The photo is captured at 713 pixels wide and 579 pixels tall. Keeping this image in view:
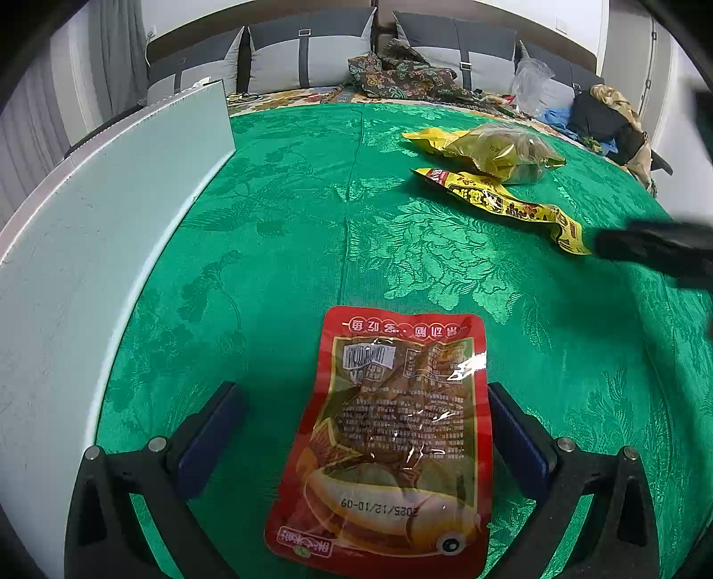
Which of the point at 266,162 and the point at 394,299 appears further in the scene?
the point at 266,162

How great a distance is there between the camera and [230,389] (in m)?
0.10

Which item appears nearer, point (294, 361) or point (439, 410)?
point (439, 410)

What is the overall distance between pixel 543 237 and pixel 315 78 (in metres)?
1.12

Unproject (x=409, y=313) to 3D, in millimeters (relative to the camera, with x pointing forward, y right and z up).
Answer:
(135, 25, -4)

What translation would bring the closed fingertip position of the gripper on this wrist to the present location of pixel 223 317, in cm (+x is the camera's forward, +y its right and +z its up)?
(0.3, -7.2, 2.9)

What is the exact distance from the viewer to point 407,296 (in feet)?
0.46

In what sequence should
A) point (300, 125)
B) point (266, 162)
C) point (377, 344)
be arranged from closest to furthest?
point (377, 344) < point (266, 162) < point (300, 125)

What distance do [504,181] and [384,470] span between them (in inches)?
9.27

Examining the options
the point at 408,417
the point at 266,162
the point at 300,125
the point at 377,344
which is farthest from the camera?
the point at 300,125

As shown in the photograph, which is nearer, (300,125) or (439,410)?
(439,410)

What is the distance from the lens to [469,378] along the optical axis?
10.0 cm

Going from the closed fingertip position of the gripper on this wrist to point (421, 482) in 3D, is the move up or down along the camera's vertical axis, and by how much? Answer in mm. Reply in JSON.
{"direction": "down", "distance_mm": 21}

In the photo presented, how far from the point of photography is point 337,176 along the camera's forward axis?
21.7 centimetres

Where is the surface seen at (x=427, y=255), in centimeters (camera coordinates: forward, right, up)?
(15.9, 4.1, 3.0)

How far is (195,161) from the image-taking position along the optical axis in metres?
0.20

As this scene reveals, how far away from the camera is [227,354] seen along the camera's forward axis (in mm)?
122

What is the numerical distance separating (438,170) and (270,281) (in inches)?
6.46

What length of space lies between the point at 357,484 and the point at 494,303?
0.12 m

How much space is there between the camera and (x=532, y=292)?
0.14 m

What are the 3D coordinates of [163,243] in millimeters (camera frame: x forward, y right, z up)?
(168, -150, 49)

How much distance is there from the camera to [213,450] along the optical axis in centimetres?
7.7

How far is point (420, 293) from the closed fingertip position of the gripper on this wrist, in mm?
54

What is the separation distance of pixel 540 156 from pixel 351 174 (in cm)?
18.1

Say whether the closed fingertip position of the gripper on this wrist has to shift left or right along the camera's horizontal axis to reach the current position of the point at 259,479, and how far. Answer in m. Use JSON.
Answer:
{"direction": "left", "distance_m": 0.040}

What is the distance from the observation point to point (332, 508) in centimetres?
6.7

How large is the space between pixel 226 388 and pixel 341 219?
5.12 inches
